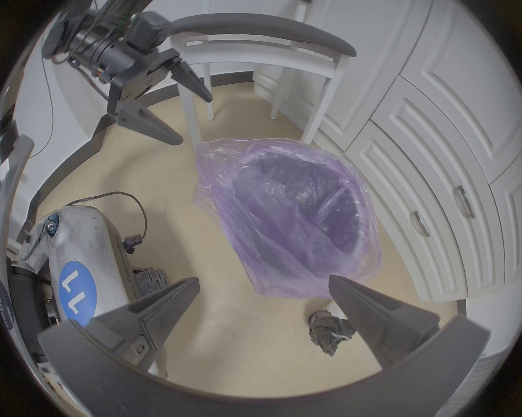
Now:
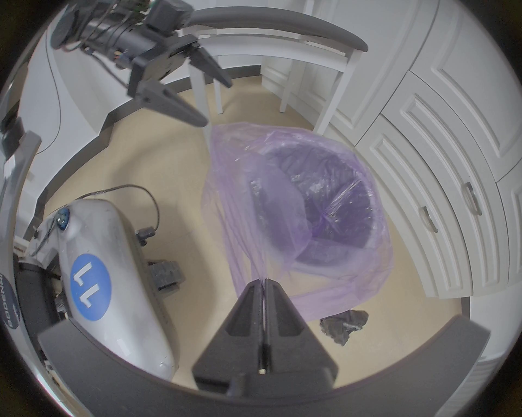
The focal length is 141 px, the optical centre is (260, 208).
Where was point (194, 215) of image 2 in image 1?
[182, 223]
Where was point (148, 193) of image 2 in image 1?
[136, 201]
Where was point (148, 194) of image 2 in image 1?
[136, 202]
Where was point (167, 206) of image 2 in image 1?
[155, 213]
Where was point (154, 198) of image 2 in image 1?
[142, 205]
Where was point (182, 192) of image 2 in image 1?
[170, 199]
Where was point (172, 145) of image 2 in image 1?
[162, 152]
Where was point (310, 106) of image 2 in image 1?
[300, 112]
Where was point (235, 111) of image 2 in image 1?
[226, 118]
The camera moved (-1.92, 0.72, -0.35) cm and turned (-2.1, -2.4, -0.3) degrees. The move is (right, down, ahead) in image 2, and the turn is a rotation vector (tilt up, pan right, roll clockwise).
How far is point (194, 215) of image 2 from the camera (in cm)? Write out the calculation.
Match in image 1: (182, 223)
Lens distortion: too large to triangulate
Depth ~ 41.3 cm
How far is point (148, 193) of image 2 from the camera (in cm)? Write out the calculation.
Match in image 1: (136, 201)
Lens distortion: too large to triangulate
Depth ~ 42.5 cm
